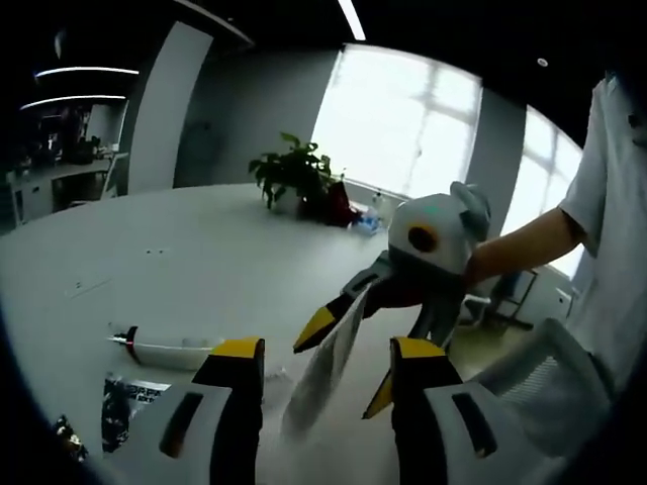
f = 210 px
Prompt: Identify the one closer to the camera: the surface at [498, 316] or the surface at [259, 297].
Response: surface at [259, 297]

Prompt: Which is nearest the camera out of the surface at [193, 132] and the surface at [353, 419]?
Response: surface at [353, 419]

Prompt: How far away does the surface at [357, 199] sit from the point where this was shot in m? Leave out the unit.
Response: 2.34

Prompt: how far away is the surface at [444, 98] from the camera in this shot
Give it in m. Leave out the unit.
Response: 1.75

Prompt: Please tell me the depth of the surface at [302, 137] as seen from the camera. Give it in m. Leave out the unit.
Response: 2.31

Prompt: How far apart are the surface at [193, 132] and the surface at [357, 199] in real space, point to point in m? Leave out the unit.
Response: 2.85

